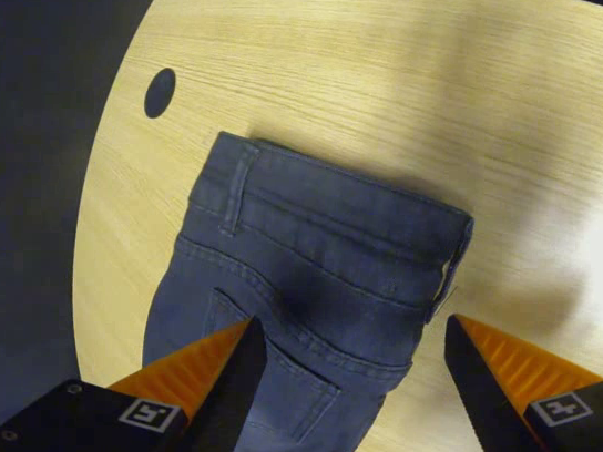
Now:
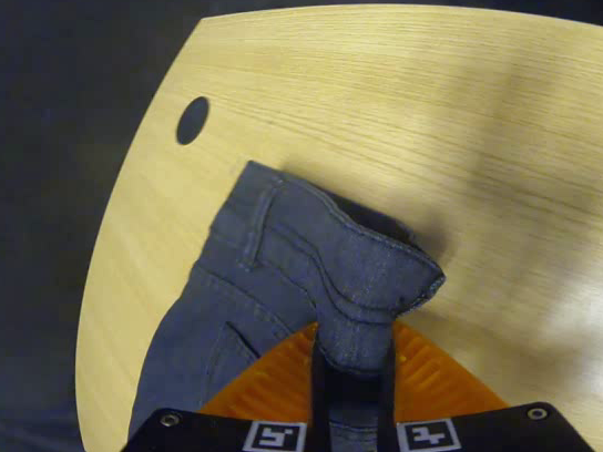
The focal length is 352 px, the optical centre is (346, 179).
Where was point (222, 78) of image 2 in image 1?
[186, 48]
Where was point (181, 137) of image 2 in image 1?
[150, 111]
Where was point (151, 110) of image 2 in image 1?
[117, 83]
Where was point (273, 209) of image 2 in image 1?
[251, 176]
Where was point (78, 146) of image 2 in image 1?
[48, 130]
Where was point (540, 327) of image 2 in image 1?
[506, 284]
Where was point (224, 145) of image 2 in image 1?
[194, 117]
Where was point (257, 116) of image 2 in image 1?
[224, 86]
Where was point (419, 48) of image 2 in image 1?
[383, 15]
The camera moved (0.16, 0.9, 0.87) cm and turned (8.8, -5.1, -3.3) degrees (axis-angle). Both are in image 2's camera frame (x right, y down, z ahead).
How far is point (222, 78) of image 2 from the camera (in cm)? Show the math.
Same point in image 1: (186, 48)
Lens distortion: too large to triangulate
Estimated depth ≈ 31.5 cm
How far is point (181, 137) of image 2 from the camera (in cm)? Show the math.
Same point in image 1: (150, 111)
Lens distortion: too large to triangulate
Estimated depth ≈ 32.0 cm
